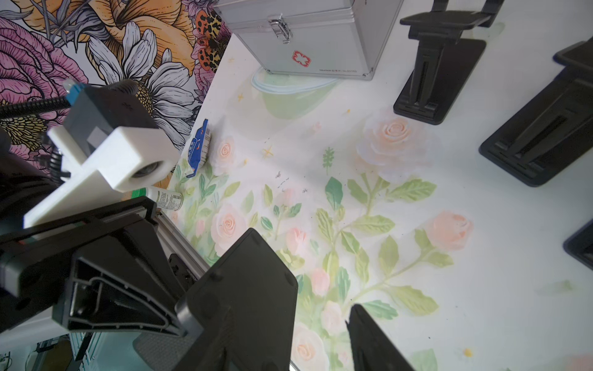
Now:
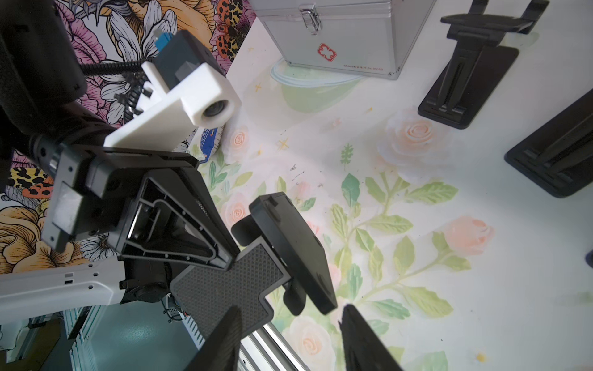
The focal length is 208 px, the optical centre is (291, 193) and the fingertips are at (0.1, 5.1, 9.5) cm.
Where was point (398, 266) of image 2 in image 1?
[383, 266]
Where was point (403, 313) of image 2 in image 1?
[391, 313]
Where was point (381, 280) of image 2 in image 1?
[368, 281]
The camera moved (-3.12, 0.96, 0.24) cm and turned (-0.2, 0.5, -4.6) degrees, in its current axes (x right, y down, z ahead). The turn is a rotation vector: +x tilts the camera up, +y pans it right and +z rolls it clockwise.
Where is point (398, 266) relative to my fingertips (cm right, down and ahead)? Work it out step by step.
In image 1: (383, 266)
Lens distortion: small
Without the rotation = (383, 266) rotated by (0.2, -0.5, 4.6) degrees = (375, 272)
Disparity in x = 375 - 398 = -23 px
Pixels from centre = 375 - 291 = 84 px
Depth = (focal length * move right - pixels from centre * move ahead) / disparity = (208 * (-3.12) - 84 * 0.24) / (-23) = (-648.96 - 20.16) / (-23) = -669.12 / (-23) = 29.1 cm
Right of the camera ≈ 15.0 cm
Down from the camera ≈ 9.5 cm
Offset = (right, down, depth) - fingertips = (15.0, 9.5, 29.1) - (0.1, 5.1, 9.5) = (14.9, 4.4, 19.6) cm
Would closing now pinch that exact spot? no
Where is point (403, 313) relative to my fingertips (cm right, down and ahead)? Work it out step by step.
In image 1: (391, 313)
Lens distortion: small
Without the rotation = (391, 313) rotated by (0.2, -0.5, 4.6) degrees = (379, 319)
Disparity in x = 379 - 403 = -24 px
Pixels from centre = 379 - 291 = 88 px
Depth = (focal length * move right - pixels from centre * move ahead) / disparity = (208 * (-3.12) - 88 * 0.24) / (-24) = (-648.96 - 21.12) / (-24) = -670.08 / (-24) = 27.9 cm
Right of the camera ≈ 15.2 cm
Down from the camera ≈ 15.0 cm
Offset = (right, down, depth) - fingertips = (15.2, 15.0, 27.9) - (0.1, 5.1, 9.5) = (15.1, 9.9, 18.4) cm
Would closing now pinch that exact spot? no
